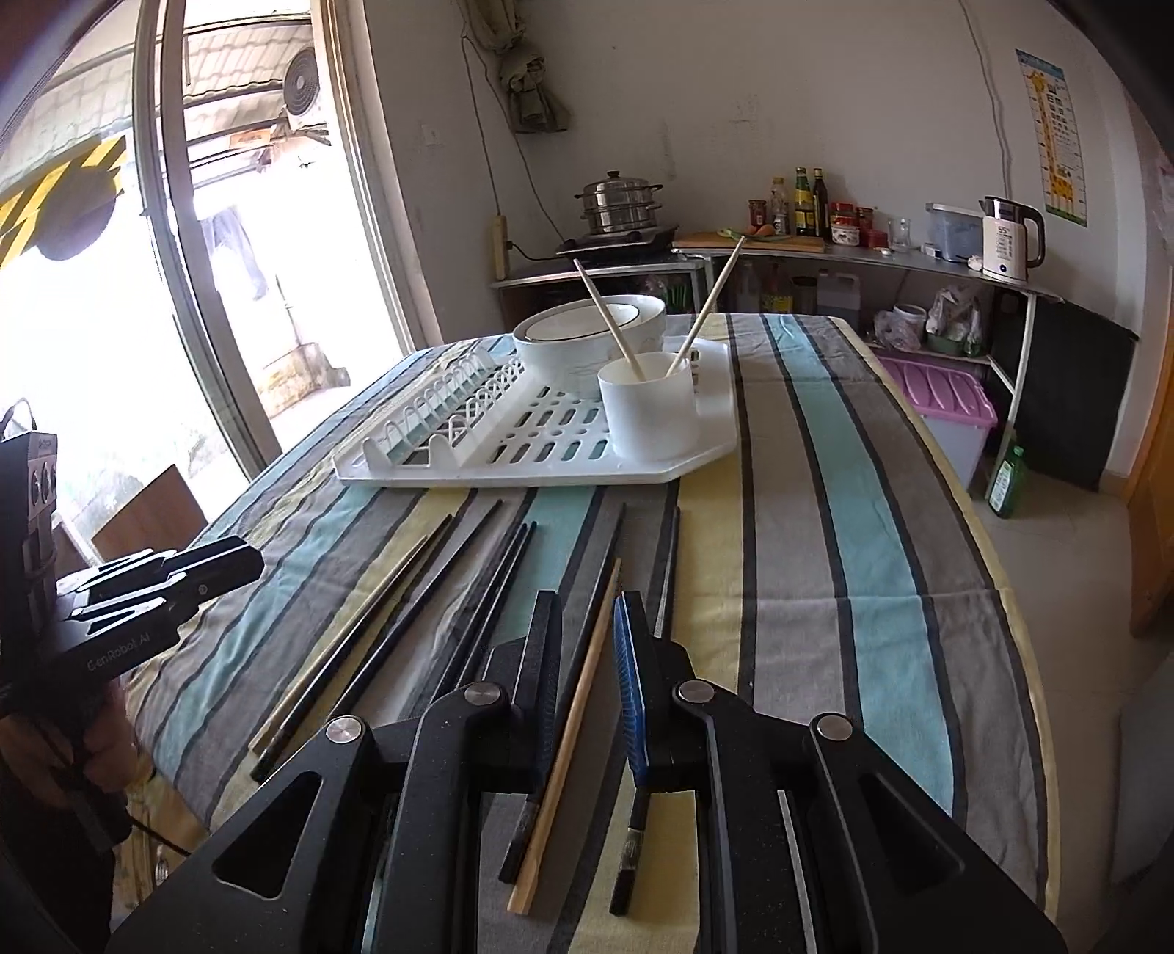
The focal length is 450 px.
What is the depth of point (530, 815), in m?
0.151
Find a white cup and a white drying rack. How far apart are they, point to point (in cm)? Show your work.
White cup: at (654, 422), depth ≈ 30.3 cm
White drying rack: at (483, 425), depth ≈ 41.1 cm
Gap across the image ≈ 14.2 cm
Depth gap = 41.1 − 30.3 = 10.8 cm
Distance = √(gap across the image² + depth gap²) = √(14.2² + 10.8²) = 17.8 cm
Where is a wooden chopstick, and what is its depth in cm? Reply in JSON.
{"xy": [527, 879], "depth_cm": 12.5}
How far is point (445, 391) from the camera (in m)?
0.504
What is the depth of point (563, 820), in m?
0.148
